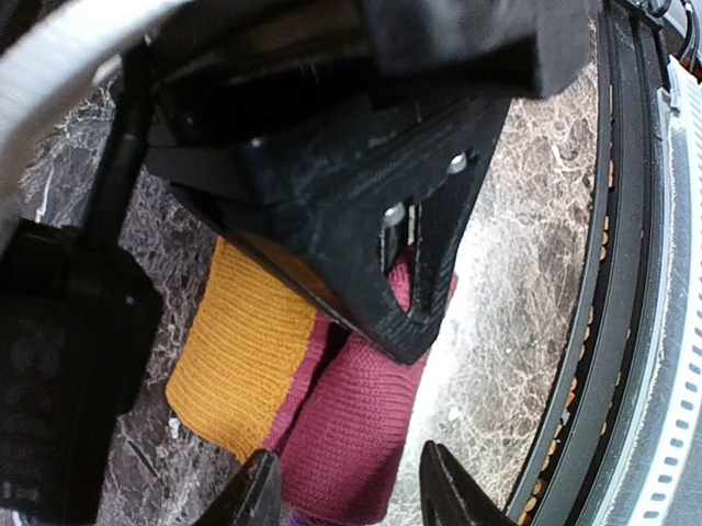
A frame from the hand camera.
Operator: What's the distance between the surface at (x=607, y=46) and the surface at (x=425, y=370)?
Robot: 25.7 centimeters
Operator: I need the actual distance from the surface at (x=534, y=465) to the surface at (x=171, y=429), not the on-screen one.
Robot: 14.8 centimeters
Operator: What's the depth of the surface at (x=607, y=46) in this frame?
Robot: 19.1 centimeters
